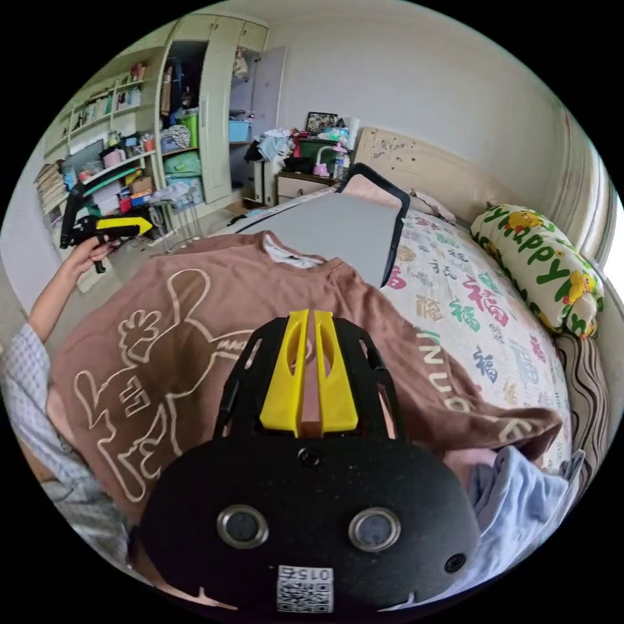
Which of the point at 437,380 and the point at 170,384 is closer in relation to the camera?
the point at 170,384

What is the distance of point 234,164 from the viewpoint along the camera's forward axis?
1769 millimetres

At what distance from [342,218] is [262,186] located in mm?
1410

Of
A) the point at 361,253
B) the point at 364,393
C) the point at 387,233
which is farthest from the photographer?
the point at 387,233

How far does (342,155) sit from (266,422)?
71.38 inches

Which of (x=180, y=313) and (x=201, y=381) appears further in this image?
(x=180, y=313)

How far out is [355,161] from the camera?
1336 millimetres

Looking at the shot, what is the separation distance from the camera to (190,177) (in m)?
1.337

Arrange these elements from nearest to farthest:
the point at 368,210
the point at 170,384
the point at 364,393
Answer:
1. the point at 364,393
2. the point at 170,384
3. the point at 368,210

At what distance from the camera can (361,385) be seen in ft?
0.232

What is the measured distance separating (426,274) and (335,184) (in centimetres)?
118.8

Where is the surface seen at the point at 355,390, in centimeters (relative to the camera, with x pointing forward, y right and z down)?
(6.9, 1.7, 3.0)

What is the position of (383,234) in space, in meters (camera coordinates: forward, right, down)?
(0.626, 0.260, -0.307)

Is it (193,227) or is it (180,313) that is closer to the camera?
(180,313)

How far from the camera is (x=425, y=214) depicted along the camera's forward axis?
1.056 meters

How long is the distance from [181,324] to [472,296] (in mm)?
742

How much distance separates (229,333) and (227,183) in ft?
7.677

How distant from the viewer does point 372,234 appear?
0.601 m

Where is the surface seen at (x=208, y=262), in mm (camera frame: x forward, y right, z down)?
(372, -242, -123)

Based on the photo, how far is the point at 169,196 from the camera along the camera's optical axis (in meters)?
0.778

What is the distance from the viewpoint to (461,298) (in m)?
0.424

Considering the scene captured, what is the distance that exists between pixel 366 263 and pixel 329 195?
747 mm

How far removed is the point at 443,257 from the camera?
60.3cm
